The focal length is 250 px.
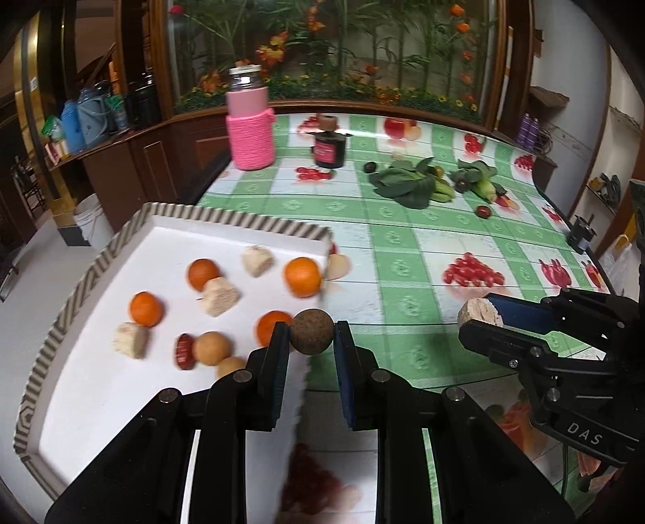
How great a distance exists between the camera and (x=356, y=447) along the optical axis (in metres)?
0.132

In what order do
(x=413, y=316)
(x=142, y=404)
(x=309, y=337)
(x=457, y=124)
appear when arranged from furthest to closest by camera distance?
(x=457, y=124)
(x=413, y=316)
(x=142, y=404)
(x=309, y=337)

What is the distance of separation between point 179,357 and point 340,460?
13.3cm

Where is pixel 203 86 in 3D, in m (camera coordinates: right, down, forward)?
(-0.544, -0.901, 0.935)

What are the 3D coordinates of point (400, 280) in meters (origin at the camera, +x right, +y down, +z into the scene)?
(0.089, 0.016, 0.236)

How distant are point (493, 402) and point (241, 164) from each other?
47.0 cm

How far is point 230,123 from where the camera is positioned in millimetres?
341

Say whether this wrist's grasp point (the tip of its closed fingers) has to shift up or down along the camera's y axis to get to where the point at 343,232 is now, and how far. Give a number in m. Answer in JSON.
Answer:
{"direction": "up", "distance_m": 0.072}

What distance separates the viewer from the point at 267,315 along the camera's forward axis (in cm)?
17.5

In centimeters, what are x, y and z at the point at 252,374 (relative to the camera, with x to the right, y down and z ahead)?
(-2.0, 3.8, 7.9)

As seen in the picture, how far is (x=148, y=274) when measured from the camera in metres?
0.217

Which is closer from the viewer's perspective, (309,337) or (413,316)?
(309,337)

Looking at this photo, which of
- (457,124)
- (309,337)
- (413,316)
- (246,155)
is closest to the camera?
(309,337)

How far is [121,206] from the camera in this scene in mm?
1141

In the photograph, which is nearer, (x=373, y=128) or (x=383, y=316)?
(x=383, y=316)

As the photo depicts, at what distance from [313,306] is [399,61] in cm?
134.3

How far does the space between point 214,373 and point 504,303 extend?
204 mm

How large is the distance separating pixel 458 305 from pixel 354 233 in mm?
141

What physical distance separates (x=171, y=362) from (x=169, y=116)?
4.328 feet

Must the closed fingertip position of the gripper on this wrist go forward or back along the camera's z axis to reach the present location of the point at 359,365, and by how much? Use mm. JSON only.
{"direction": "back", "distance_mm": 45}

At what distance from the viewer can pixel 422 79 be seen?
942 millimetres

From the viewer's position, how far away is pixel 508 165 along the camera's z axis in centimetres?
45.8

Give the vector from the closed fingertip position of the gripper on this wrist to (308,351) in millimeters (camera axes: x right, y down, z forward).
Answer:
(-1, 6, -20)

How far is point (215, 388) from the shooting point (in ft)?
0.232

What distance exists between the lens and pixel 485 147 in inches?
17.80

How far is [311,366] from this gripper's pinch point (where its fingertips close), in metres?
0.062
